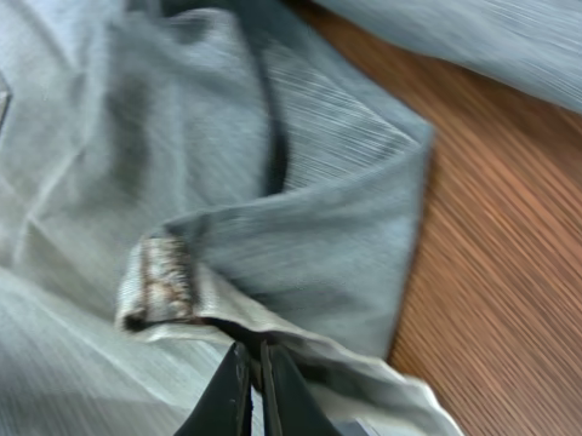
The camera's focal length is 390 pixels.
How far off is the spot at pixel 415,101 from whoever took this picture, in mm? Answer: 162 millimeters
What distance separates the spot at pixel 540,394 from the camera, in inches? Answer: 5.9 inches
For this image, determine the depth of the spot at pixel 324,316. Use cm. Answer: 16.2 centimeters
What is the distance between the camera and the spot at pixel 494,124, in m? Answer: 0.157 meters
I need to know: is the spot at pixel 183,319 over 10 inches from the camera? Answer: No
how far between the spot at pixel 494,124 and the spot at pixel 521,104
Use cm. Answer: 1.2 centimeters
